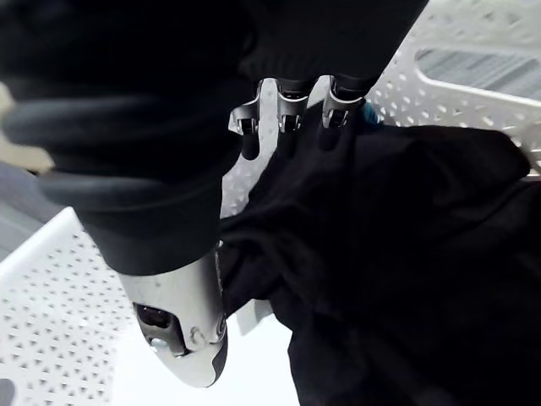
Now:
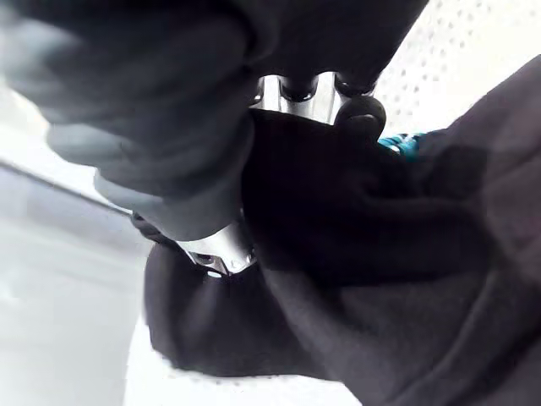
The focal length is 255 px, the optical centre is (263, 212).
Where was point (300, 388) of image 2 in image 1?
out of view
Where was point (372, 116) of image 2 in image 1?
moved
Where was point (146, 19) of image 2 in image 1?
on the gripper
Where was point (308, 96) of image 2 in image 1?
on the gripper
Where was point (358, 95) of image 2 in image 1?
on the gripper
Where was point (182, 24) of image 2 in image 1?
on the gripper
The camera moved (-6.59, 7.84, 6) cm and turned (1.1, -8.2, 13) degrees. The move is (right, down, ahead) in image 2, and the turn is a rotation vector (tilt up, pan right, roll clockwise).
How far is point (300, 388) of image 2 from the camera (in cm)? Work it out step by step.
In image 1: out of view, so can't triangulate
Depth by eye ~ 12.1 cm
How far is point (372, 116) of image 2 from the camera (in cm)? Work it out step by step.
In image 1: it moved, so can't triangulate
Depth by eye ~ 8.3 cm
